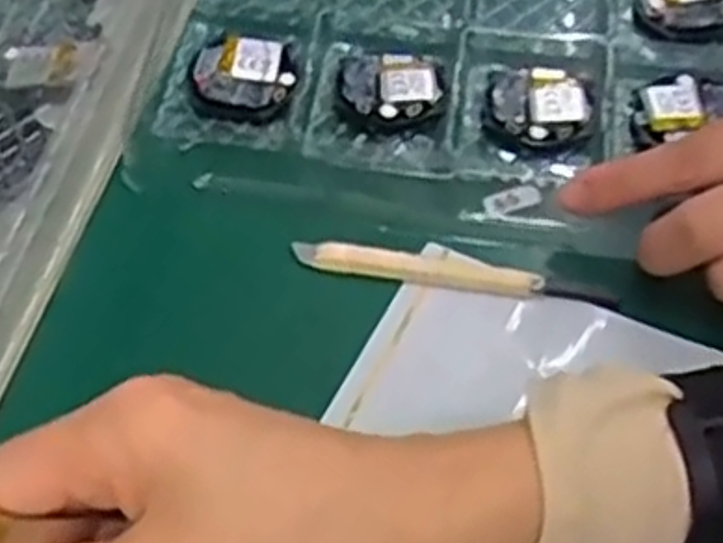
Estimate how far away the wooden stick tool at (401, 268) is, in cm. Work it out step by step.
Opposite edges: (293, 254), (543, 284)
True size across the line of sight ~ 8.8 cm
Size in pixels = sqrt((543 - 293)**2 + (284 - 254)**2) = 252 px
Focal length ~ 1150 px
Distance from the camera = focal length * true size / size in pixels = 1150 * 8.8 / 252 = 40.2 cm
